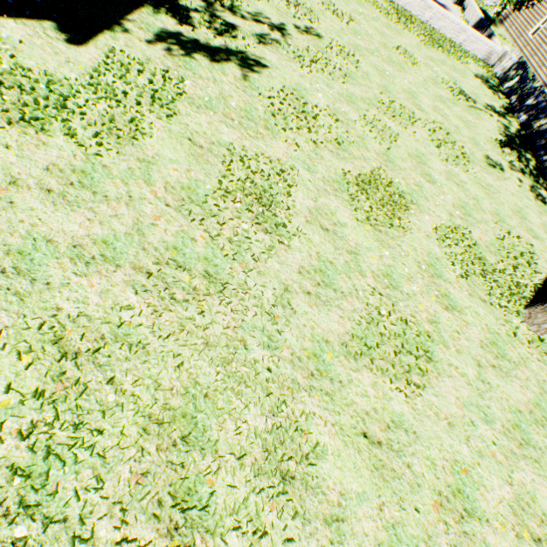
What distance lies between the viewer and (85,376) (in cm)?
301

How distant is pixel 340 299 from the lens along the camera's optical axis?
4.79 meters

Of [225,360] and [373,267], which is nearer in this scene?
[225,360]

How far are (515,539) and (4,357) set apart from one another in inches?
271

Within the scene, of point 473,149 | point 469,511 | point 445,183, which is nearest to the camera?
point 469,511

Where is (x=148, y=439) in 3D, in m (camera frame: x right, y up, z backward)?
(-1.34, -1.77, -2.96)

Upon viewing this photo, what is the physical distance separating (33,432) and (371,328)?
4529 mm

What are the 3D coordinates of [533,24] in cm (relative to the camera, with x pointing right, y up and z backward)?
(2191, 2101, -2384)

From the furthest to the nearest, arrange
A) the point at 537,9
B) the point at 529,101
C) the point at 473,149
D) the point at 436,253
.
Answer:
the point at 537,9
the point at 529,101
the point at 473,149
the point at 436,253

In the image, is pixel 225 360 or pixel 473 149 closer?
pixel 225 360

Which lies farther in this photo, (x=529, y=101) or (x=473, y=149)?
(x=529, y=101)

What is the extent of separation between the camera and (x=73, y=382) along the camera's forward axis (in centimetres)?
295

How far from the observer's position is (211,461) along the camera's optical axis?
10.0ft

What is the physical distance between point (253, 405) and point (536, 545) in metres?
4.64

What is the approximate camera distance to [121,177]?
4317mm

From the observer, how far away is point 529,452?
477 cm

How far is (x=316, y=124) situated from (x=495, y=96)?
14053 millimetres

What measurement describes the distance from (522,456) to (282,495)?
4319 millimetres

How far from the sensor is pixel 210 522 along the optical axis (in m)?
2.84

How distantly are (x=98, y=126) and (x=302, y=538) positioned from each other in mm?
6420

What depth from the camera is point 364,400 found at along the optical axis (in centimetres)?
409

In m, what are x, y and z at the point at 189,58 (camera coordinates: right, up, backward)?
(-1.93, 4.93, -6.41)

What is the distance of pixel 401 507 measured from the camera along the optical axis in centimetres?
359
